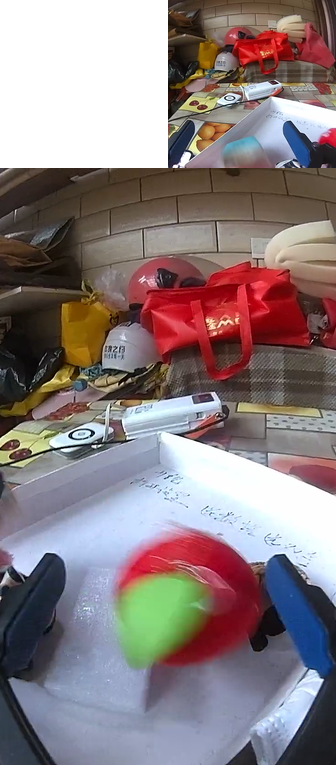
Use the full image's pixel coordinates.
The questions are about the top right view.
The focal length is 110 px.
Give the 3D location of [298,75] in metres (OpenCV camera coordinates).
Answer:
(0.327, -0.067, 0.693)

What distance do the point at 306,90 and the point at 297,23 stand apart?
0.523 meters

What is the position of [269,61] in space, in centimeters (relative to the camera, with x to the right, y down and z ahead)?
(11.1, -14.4, 67.0)

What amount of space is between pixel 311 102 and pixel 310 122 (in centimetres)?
14.7

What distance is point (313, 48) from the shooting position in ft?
2.090

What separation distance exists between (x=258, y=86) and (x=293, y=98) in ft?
0.514

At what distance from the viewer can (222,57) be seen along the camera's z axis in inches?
31.11

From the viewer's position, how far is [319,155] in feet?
0.173

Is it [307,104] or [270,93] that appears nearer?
[307,104]

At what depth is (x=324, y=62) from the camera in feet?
2.028

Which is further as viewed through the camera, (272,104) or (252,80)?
(252,80)

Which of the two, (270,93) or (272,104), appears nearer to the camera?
(272,104)

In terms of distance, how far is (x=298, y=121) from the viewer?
262 mm

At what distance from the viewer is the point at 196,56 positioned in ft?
3.069

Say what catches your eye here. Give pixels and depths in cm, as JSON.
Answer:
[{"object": "power bank", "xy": [262, 87], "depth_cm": 40.8}, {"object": "white box", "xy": [258, 108], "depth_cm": 26.7}]

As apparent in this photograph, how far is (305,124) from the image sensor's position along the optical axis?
0.246m

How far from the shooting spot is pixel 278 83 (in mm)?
421

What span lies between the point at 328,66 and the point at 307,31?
28.4 centimetres
